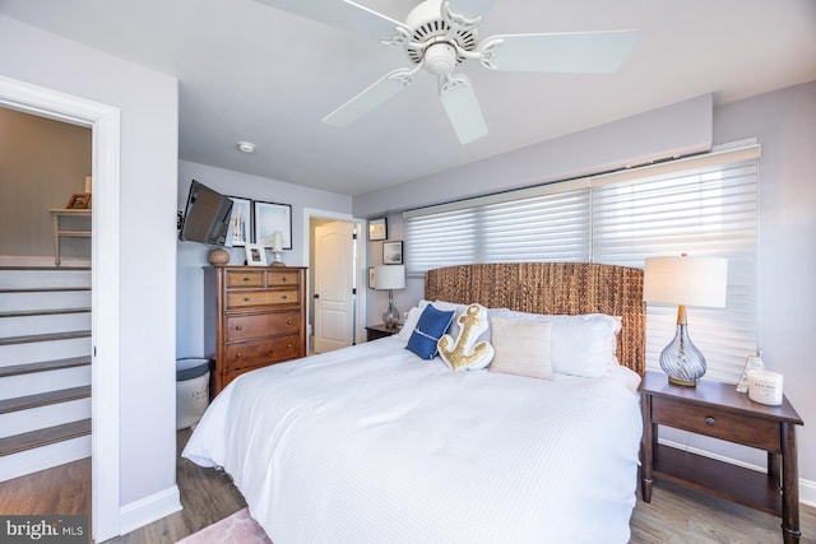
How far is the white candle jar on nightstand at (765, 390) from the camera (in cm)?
168.1
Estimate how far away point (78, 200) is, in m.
3.250
